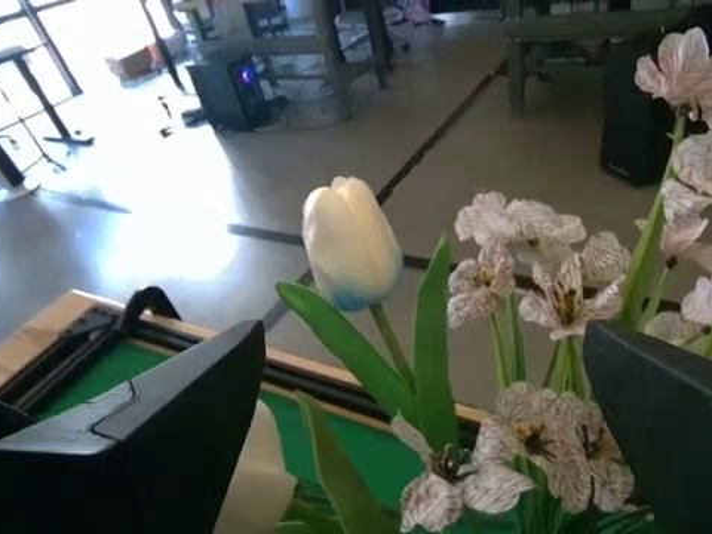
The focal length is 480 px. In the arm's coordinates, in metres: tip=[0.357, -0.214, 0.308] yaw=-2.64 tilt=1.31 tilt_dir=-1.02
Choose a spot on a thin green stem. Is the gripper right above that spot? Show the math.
Thin green stem: pixel (378, 312)
Going straight down, the gripper lands at: (467, 491)
Gap right in the picture ≈ -0.022 m
Gap up in the picture ≈ 0.053 m
Picture right, in the arm's axes = (cos(yaw), sin(yaw)) = (cos(-2.64), sin(-2.64)) = (-0.877, -0.481)
Picture up, in the arm's axes = (-sin(yaw), cos(yaw)) = (0.481, -0.877)
Move = gap right × picture right + gap up × picture up = -0.022 × (-0.877, -0.481) + 0.053 × (0.481, -0.877) = (0.045, -0.036) m
Goal = tip + move = (0.357, -0.214) + (0.045, -0.036) = (0.402, -0.250) m
Length of the move = √(0.045² + (-0.036)²) = 0.058 m
Lined up (within 0.02 m)? 0.058 ≥ 0.02, so no
